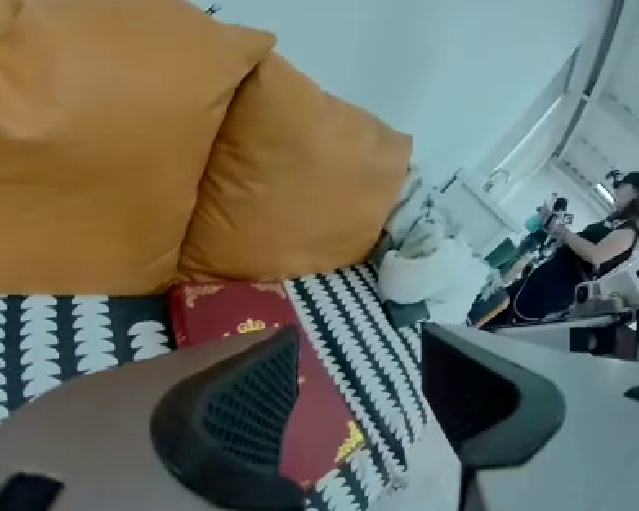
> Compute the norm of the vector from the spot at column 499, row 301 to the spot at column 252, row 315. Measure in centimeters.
Looks like 94.5 cm.
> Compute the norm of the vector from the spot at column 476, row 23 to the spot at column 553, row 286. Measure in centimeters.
Looks like 118.2 cm.
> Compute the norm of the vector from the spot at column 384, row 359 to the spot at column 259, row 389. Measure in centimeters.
Looks like 48.9 cm.
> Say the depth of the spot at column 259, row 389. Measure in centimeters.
7.6 cm from the camera.
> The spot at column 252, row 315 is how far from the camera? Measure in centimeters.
That's 34.2 cm.
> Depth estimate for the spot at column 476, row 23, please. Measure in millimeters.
The spot at column 476, row 23 sits about 395 mm away.
